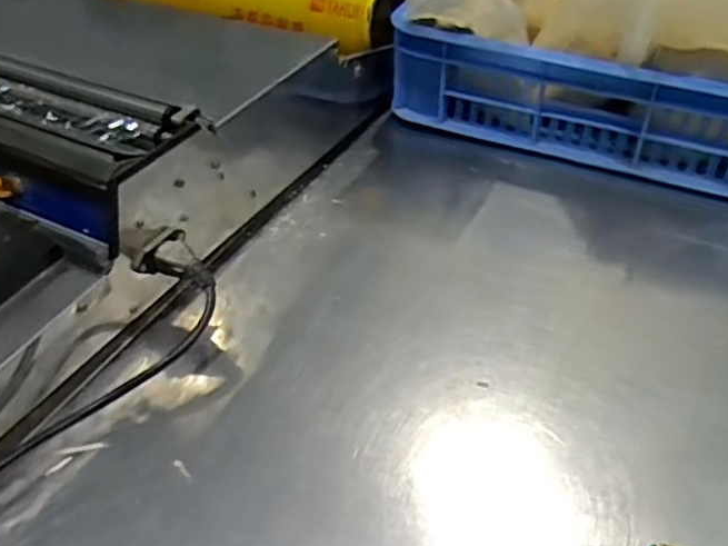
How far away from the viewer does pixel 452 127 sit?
701mm

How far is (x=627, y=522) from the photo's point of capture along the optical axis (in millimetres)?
396

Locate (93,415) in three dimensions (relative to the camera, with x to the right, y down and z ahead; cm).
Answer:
(-17.4, 9.2, 45.6)

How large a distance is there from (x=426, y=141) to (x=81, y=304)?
0.370m

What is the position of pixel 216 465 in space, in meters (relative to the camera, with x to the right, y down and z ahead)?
(-0.091, 0.118, 0.436)

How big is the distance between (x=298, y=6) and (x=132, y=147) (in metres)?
0.279

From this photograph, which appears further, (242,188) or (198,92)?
(198,92)

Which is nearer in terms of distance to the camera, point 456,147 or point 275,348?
point 275,348

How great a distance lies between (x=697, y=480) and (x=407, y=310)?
0.218 meters

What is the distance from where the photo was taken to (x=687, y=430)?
44.5 cm

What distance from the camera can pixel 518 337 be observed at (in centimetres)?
49.8

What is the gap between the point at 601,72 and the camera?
1.962 ft

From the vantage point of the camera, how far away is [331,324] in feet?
1.707

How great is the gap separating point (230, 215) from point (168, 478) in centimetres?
22.7

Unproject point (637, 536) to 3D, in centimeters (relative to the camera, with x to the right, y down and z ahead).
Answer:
(15.0, 14.4, 38.7)

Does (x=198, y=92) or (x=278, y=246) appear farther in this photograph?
(x=198, y=92)

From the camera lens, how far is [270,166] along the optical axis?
0.656m

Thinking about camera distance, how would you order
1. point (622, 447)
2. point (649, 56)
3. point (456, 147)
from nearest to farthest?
point (622, 447), point (649, 56), point (456, 147)

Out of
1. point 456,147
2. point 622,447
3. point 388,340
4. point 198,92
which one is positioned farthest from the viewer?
point 198,92

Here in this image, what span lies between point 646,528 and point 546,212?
0.953 ft

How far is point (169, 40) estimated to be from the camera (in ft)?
3.309

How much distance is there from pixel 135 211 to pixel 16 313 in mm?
102

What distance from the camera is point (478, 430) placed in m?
0.441
